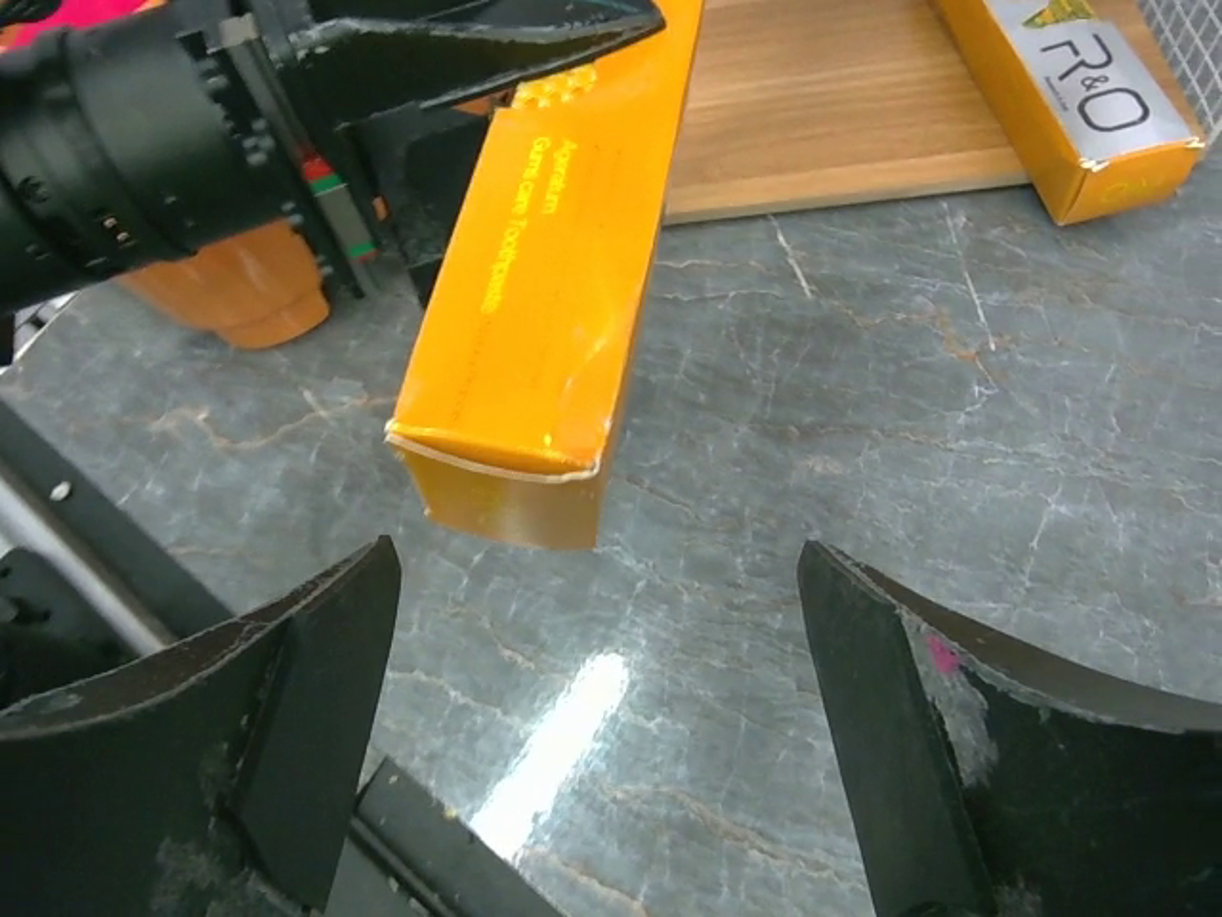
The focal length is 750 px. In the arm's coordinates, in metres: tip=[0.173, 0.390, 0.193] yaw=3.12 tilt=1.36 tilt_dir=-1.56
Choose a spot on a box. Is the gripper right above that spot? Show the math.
Box: at (503, 428)
Going straight down, the gripper lands at: (681, 713)
Error right in the picture ≈ -0.013 m
Error up in the picture ≈ 0.019 m
Picture right, in the arm's axes = (cos(yaw), sin(yaw)) = (cos(3.12), sin(3.12)) = (-1.000, 0.022)
Picture up, in the arm's axes = (-sin(yaw), cos(yaw)) = (-0.022, -1.000)
Move = error right * picture right + error up * picture up = -0.013 * (-1.000, 0.022) + 0.019 * (-0.022, -1.000) = (0.013, -0.019) m
New position = tip + move = (0.173, 0.390) + (0.013, -0.019) = (0.186, 0.371) m
Distance to move = sqrt(0.013^2 + (-0.019)^2) = 0.023 m
Lined up (within 0.02 m)? 0.023 >= 0.02, so no
